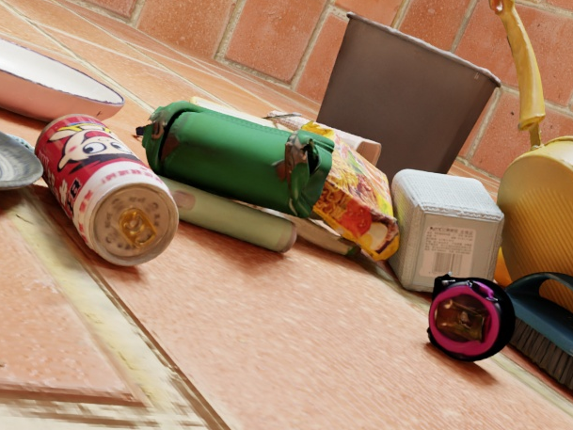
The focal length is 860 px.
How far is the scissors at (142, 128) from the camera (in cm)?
87.6
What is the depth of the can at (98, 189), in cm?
51.5
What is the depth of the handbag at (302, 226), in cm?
78.2
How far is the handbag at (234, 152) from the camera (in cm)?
64.4
